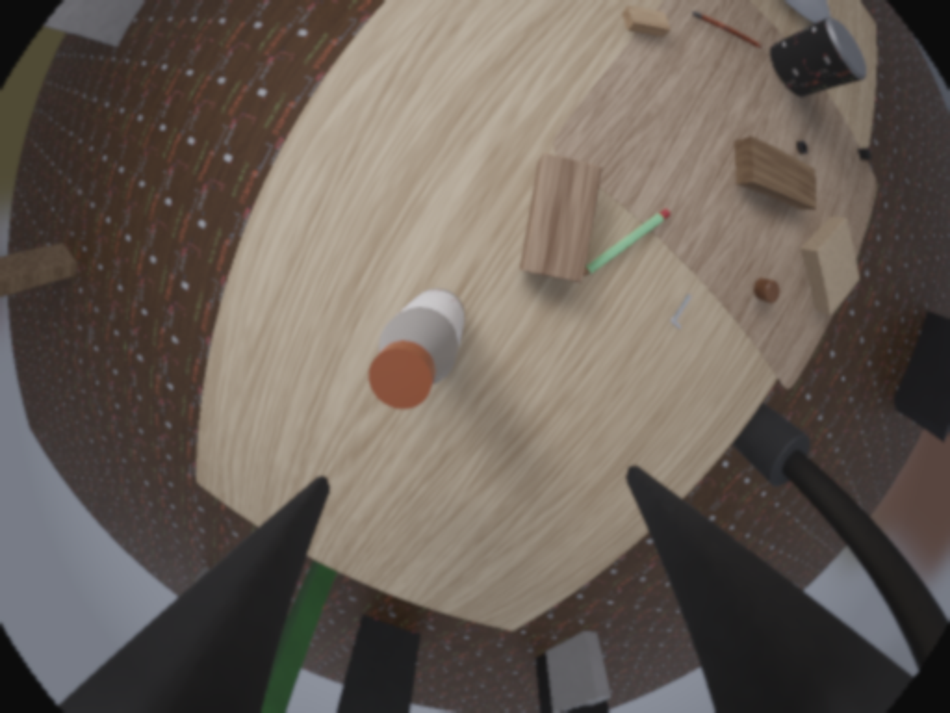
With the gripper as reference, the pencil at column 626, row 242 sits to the right.
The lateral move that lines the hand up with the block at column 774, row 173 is 28.9 cm to the right.
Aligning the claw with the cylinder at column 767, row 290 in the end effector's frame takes 29.1 cm to the right and 3.9 cm up.
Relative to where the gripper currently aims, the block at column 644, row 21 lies 15.6 cm to the right and 28.8 cm up.
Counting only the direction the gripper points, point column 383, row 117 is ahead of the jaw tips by 21.8 cm.
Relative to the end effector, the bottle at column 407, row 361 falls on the left.
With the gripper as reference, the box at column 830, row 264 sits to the right.
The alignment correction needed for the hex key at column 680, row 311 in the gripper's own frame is 19.2 cm to the right and 0.7 cm up.
